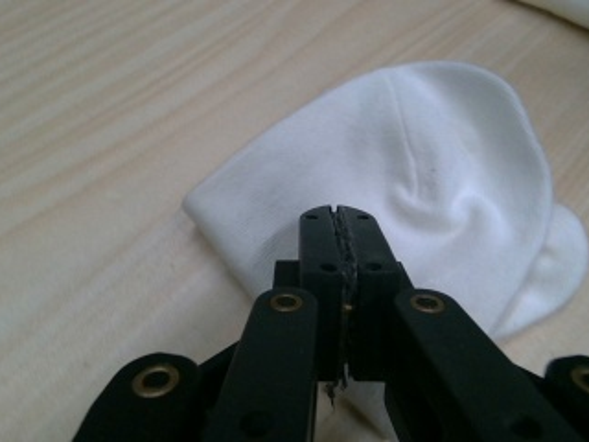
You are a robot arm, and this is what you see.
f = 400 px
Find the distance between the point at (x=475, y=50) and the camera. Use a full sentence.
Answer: The depth at the point at (x=475, y=50) is 15.9 cm.
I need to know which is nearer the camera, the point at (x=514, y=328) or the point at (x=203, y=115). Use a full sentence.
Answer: Comparing the point at (x=514, y=328) with the point at (x=203, y=115), the nearer to the camera is the point at (x=514, y=328).
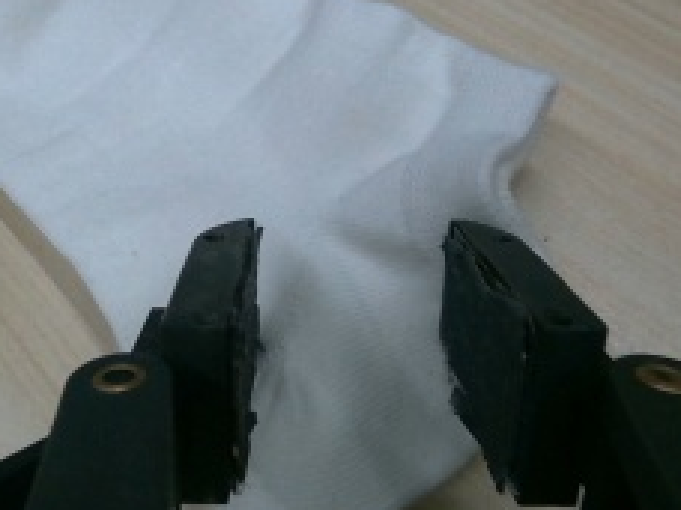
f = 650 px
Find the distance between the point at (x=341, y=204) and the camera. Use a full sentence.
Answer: The depth at the point at (x=341, y=204) is 10.7 cm.
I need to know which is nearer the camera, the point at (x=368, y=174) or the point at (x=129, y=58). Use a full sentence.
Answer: Comparing the point at (x=368, y=174) with the point at (x=129, y=58), the nearer to the camera is the point at (x=368, y=174).
